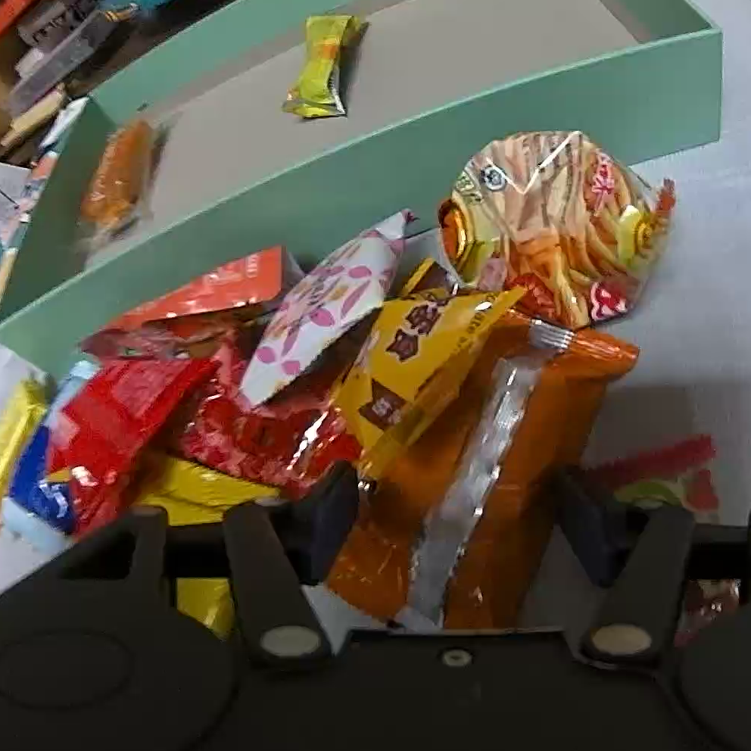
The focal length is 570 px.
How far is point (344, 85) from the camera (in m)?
0.317
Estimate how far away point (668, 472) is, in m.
0.162
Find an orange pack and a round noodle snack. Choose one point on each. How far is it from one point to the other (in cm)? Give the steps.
Orange pack: at (514, 451), depth: about 13.7 cm
Round noodle snack: at (558, 227), depth: about 15.5 cm
Difference across the image: about 6.1 cm
Depth difference = 15.5 - 13.7 = 1.8 cm
Straight-line distance = sqrt(difference across the image^2 + depth difference^2) = sqrt(6.1^2 + 1.8^2) = 6.4 cm
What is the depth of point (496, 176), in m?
0.163
